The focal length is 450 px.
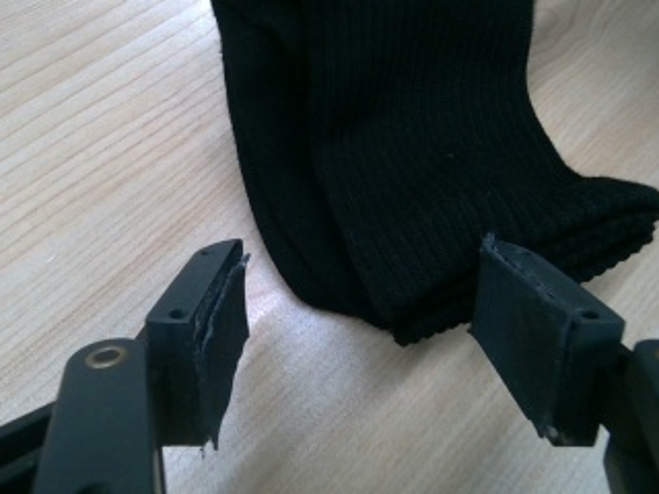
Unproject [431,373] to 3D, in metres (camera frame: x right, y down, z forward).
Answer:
(0.028, 0.034, 0.122)

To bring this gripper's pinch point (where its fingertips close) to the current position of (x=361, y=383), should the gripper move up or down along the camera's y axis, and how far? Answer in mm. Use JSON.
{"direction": "down", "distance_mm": 30}

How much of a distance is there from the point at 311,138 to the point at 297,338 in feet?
0.190

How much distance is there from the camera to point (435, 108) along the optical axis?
0.141m

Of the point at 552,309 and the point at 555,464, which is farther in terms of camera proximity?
the point at 555,464

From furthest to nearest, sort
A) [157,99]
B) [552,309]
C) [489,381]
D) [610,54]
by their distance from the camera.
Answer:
[610,54]
[157,99]
[489,381]
[552,309]

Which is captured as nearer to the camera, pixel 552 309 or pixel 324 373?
pixel 552 309

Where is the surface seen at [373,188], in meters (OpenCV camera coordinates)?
(0.012, -0.016, 0.123)

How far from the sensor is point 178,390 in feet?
0.214

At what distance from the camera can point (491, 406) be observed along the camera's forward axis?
0.119 metres

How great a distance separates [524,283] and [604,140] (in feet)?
0.370

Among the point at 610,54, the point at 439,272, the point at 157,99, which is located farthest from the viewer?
the point at 610,54

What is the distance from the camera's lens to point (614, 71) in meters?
0.176

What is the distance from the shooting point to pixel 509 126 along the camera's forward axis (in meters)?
0.142

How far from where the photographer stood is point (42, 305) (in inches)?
4.89

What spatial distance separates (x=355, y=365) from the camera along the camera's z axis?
0.122m

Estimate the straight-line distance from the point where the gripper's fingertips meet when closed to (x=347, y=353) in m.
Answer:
0.025

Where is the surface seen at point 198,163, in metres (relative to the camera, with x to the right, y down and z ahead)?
(-0.044, -0.028, 0.147)

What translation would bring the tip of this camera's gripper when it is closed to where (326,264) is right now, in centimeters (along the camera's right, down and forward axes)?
(-0.7, -0.2, 0.1)

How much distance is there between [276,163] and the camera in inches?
5.06

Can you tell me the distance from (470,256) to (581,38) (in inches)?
5.41

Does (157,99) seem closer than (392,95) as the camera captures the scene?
No

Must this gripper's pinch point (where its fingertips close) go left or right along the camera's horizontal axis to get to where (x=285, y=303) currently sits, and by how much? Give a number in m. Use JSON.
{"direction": "left", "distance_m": 0.019}

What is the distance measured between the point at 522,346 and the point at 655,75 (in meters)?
0.158

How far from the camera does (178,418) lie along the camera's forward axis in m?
0.067

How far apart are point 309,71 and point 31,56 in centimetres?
11.9

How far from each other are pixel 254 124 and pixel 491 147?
0.072m
